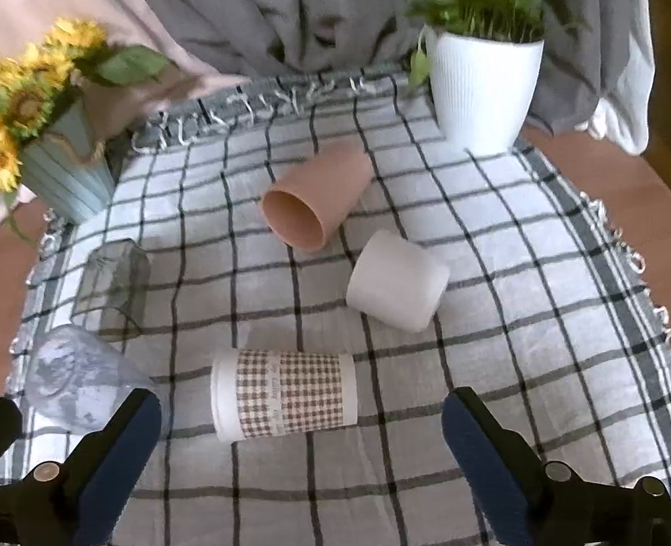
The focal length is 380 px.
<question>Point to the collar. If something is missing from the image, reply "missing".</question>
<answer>missing</answer>
